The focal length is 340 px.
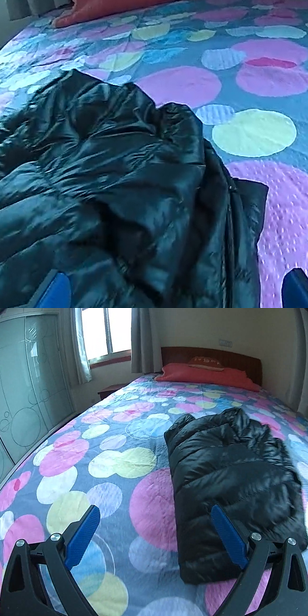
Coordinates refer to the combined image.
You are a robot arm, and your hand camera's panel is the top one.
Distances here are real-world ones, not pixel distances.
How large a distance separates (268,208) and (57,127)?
0.192m

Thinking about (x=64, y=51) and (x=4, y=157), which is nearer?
(x=4, y=157)

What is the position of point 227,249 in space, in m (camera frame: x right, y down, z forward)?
(0.043, 0.056, 0.188)

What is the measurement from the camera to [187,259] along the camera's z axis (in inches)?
6.71

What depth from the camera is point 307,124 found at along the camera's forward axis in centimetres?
36.4

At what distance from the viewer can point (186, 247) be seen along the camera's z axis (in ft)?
0.576

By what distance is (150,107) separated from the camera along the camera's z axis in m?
0.257

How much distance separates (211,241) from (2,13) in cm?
204.9

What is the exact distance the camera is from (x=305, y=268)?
221 millimetres

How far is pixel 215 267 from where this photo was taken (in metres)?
0.170

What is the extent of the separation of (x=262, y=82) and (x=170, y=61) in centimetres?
20.1

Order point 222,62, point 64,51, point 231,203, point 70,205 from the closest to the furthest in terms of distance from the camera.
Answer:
1. point 70,205
2. point 231,203
3. point 222,62
4. point 64,51

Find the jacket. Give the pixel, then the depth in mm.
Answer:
[100,218], 164 mm

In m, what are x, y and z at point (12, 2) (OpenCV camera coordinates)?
(-0.784, -0.845, 1.591)

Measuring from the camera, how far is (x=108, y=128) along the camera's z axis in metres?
0.241

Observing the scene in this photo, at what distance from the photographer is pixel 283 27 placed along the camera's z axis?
2.201 ft

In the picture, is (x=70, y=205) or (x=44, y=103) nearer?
(x=70, y=205)

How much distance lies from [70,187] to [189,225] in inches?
2.87
